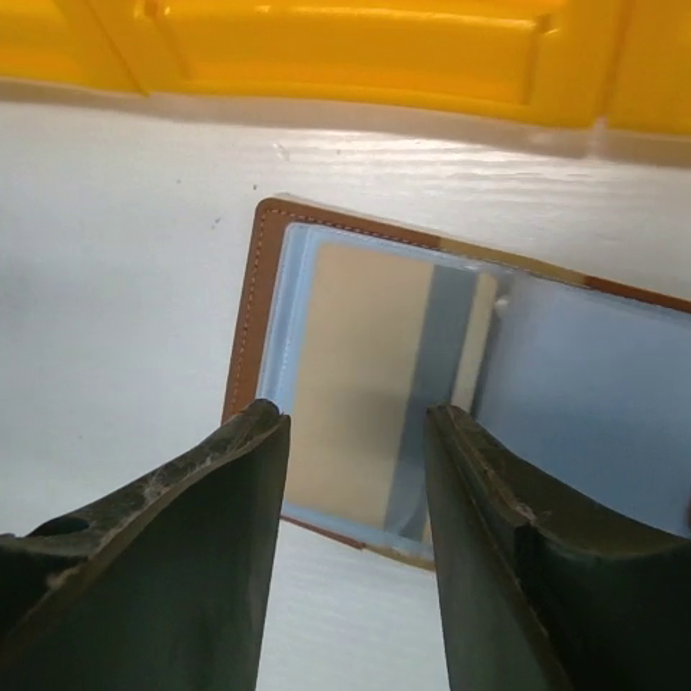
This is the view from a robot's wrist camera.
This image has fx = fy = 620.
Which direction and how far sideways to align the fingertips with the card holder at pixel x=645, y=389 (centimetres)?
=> right by 7.7 centimetres
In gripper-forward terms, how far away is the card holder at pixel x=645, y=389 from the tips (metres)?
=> about 0.014 metres
